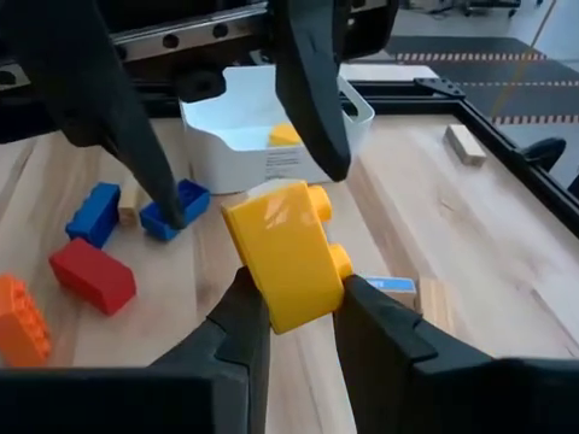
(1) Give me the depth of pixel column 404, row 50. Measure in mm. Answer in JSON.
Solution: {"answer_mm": 3332}
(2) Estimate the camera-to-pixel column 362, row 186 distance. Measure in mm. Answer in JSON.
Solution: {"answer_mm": 452}
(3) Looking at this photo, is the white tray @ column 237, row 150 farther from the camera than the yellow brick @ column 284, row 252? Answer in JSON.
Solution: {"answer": true}
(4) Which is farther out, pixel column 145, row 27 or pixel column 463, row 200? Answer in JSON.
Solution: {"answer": "pixel column 463, row 200"}
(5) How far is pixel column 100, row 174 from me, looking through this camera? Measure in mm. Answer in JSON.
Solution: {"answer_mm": 412}
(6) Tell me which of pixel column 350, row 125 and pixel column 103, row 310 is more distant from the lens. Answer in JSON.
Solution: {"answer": "pixel column 350, row 125"}
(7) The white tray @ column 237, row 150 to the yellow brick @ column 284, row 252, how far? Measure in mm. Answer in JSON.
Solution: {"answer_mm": 302}
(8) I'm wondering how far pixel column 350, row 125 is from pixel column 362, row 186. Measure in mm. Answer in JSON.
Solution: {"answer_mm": 72}
